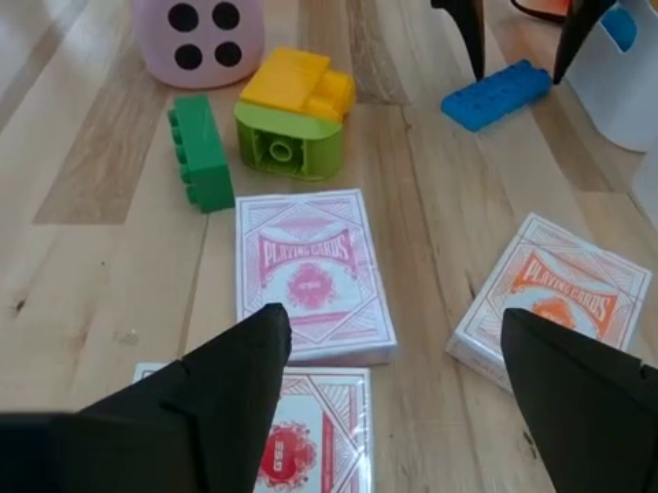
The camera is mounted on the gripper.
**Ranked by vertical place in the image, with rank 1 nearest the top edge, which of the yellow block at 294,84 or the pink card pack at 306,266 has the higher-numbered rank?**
The pink card pack

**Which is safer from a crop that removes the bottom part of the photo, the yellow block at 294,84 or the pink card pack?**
The yellow block

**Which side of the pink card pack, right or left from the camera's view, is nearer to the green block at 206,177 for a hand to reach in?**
Left

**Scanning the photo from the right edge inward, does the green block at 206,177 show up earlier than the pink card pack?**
No

